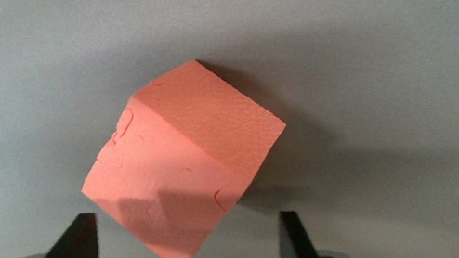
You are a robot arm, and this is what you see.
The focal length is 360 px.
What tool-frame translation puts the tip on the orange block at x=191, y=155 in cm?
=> right by 0.3 centimetres, up by 3.7 centimetres and back by 1.8 centimetres
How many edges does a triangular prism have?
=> Nine edges
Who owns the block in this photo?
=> I can't tell who owns it from the photo.
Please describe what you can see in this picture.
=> A single orange-pink block with flat faces and a few curved marks rests on a plain grey surface. Shadows fall on the block and to its right, and two dark tips, probably the gripper's, show at the bottom edge.
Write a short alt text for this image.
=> A salmon-orange block with a textured face sits on a grey surface, with dark tips at the bottom edge of the view.
